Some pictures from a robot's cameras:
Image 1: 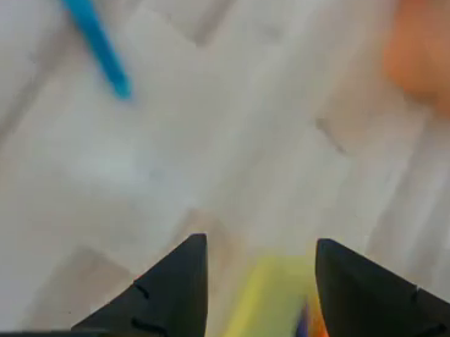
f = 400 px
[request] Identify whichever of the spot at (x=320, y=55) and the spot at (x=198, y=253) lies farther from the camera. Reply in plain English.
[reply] The spot at (x=320, y=55), I'd say.
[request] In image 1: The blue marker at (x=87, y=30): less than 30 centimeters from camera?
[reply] Yes.
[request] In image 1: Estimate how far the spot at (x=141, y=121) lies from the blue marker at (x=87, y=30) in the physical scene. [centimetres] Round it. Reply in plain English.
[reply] Roughly 5 centimeters.
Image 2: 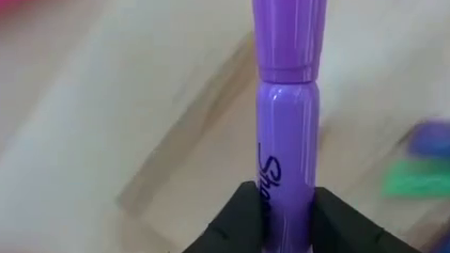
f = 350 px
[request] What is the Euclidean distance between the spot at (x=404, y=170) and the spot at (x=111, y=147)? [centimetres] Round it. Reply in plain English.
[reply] Roughly 12 centimeters.
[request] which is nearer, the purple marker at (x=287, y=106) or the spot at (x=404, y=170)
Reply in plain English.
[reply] Pretty sure it's the purple marker at (x=287, y=106).
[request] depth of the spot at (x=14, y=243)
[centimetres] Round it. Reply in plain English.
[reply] 15 centimeters from the camera.
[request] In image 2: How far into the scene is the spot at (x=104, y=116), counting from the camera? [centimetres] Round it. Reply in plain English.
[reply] Maybe 13 centimeters.
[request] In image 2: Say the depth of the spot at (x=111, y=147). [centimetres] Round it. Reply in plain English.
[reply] Close to 14 centimeters.
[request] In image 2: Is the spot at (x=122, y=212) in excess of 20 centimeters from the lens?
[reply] No.
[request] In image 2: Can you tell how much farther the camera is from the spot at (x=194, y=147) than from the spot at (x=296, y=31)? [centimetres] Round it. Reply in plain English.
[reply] By about 6 centimeters.
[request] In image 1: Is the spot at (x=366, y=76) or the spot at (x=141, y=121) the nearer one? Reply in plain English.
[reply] I'd say the spot at (x=141, y=121).
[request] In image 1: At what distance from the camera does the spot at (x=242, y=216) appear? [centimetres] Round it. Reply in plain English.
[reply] Close to 25 centimeters.
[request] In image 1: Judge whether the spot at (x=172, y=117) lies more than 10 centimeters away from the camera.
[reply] Yes.
